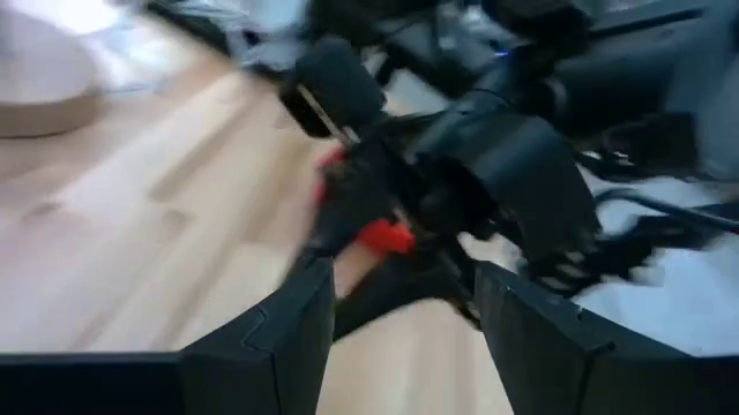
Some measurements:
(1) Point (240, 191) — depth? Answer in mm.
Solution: ~395 millimeters.
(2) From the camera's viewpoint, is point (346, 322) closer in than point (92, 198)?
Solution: Yes.
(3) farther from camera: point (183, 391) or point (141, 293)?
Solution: Point (141, 293).
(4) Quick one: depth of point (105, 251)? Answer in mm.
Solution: ~288 millimeters.
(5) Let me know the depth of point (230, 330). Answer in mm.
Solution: ~66 millimeters.
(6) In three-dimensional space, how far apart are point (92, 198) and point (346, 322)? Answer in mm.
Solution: ~245 millimeters.
